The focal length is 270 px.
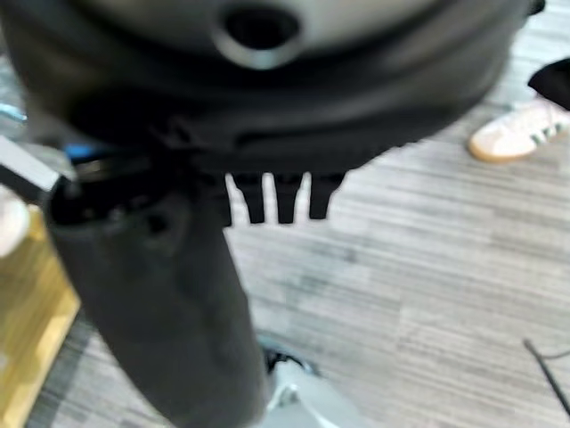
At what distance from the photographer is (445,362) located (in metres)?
0.503

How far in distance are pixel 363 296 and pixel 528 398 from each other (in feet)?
1.084

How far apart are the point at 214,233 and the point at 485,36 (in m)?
0.062

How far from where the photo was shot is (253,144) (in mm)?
54

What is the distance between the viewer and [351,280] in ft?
1.850

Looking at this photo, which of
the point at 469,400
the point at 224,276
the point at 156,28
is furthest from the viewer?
the point at 469,400

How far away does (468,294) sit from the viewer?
537mm

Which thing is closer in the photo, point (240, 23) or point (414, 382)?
point (240, 23)

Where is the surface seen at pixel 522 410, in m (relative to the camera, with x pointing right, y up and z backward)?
(0.427, -0.335, -0.471)

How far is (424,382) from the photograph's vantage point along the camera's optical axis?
49.5 centimetres

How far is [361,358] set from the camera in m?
0.518

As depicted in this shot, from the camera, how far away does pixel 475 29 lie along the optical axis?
0.138 ft

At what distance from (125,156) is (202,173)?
0.050ft

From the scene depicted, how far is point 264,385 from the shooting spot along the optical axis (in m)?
0.083

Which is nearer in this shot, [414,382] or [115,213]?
[115,213]

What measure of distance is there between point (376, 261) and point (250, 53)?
579 mm

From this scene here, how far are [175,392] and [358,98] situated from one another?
0.075 m

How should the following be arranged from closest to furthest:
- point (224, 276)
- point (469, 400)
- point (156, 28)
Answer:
point (156, 28) → point (224, 276) → point (469, 400)

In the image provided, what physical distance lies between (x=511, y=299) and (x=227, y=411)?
65.6cm

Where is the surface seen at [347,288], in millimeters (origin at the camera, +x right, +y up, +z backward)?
(133, -135, -559)

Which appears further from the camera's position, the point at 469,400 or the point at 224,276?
the point at 469,400

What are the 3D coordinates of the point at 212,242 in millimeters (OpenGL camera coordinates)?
(-16, -4, -61)

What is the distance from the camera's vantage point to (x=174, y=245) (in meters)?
0.053
